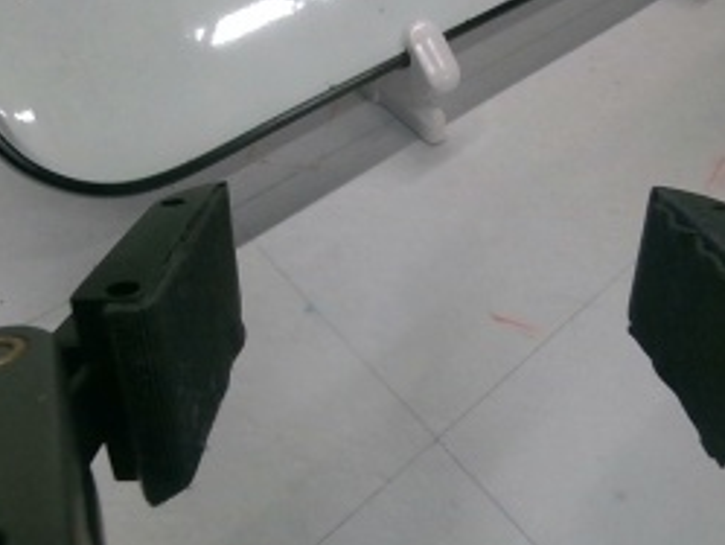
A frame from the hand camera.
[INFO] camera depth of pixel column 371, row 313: 0.178 m.
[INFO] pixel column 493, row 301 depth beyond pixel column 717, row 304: 0.097 m.
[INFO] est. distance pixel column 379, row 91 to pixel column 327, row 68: 0.042 m.
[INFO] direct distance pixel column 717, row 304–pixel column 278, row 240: 0.129 m.
